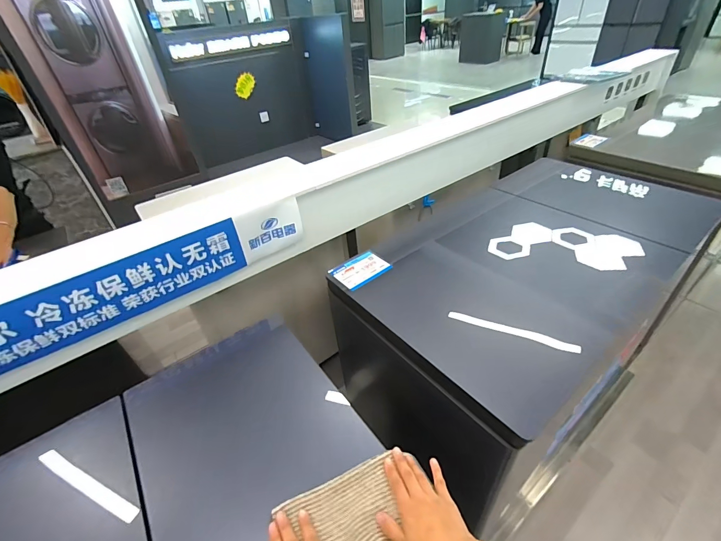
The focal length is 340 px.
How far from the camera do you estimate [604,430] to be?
4.947 feet

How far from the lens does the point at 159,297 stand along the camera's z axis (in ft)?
2.655

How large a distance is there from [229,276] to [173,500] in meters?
0.523

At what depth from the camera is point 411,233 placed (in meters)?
1.704

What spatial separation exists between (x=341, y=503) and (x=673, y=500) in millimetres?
1484

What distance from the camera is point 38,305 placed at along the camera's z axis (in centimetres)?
66.1

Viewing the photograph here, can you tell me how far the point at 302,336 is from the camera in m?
1.538

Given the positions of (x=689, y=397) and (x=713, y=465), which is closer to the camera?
(x=713, y=465)

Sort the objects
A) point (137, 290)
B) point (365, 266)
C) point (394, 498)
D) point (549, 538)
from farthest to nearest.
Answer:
point (549, 538) > point (365, 266) > point (137, 290) > point (394, 498)

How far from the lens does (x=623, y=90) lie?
6.793ft

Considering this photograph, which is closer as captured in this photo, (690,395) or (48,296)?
(48,296)

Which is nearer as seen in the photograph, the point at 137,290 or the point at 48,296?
the point at 48,296

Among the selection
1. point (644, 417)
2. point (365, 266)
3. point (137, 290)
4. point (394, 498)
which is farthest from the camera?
point (644, 417)

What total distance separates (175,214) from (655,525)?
77.42 inches

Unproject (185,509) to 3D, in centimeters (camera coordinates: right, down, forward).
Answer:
(-38.5, 52.5, 75.7)

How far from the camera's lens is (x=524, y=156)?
202.2 centimetres

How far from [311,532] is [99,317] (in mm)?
624

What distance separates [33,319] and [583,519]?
177.8cm

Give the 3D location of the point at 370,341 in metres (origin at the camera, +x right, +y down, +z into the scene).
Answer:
(0.030, 0.225, 1.088)

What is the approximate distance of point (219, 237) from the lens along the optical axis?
0.830 m

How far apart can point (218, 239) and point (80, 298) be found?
11.54 inches

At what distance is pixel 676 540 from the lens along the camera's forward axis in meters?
1.183

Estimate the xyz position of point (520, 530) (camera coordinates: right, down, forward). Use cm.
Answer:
(58.3, 94.9, 125.7)
